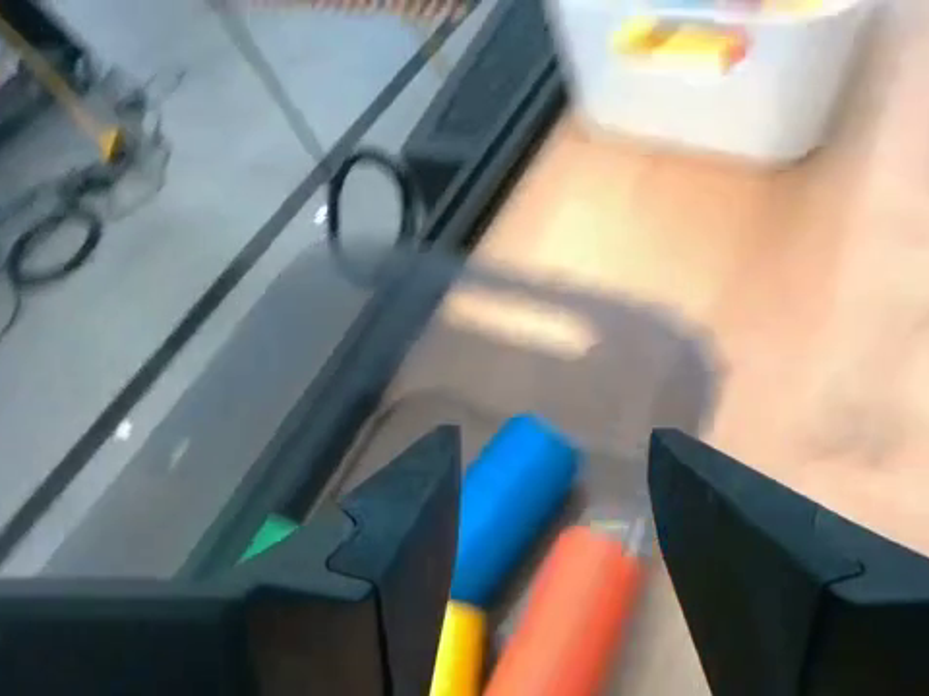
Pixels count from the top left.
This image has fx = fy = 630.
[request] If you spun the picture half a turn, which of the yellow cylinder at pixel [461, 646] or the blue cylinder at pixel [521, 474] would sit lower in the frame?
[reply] the blue cylinder
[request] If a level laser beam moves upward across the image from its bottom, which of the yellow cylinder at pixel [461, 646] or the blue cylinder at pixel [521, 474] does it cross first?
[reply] the yellow cylinder
